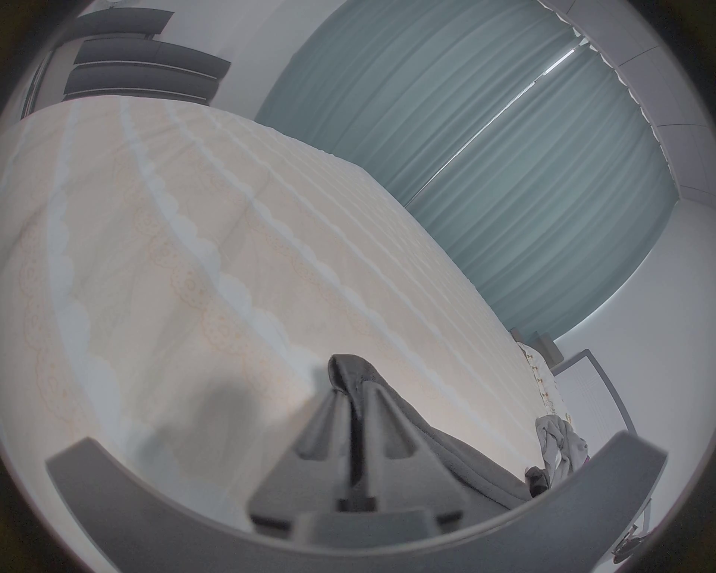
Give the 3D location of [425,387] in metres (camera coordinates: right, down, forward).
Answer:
(0.061, 0.089, 0.154)

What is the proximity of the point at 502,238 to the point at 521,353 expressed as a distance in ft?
2.54

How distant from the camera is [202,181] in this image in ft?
0.41

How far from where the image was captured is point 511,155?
2.882 ft

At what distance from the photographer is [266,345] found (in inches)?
3.62

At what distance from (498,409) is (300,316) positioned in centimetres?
34.0

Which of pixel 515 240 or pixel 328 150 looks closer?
pixel 515 240

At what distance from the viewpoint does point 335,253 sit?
0.640 ft

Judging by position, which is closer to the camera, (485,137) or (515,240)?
(485,137)

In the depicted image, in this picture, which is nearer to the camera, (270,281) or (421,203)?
(270,281)

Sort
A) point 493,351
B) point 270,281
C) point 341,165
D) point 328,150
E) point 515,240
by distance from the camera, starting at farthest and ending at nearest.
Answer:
point 328,150, point 515,240, point 341,165, point 493,351, point 270,281

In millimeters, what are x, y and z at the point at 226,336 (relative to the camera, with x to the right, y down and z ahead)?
(-62, 24, 80)

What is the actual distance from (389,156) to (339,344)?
1.42m

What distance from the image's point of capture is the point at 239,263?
4.32 inches

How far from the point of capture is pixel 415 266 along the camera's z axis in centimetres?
37.1

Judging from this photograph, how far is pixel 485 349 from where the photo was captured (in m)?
0.38

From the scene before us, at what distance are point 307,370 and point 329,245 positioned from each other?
0.437ft

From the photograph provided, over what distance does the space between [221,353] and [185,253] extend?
62mm

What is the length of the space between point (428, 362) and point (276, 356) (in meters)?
0.15

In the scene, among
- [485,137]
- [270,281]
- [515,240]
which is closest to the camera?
[270,281]

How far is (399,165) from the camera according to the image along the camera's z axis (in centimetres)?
116.8

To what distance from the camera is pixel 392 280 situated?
0.25 meters

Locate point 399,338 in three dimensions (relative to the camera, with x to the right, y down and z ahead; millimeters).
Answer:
(41, 48, 176)
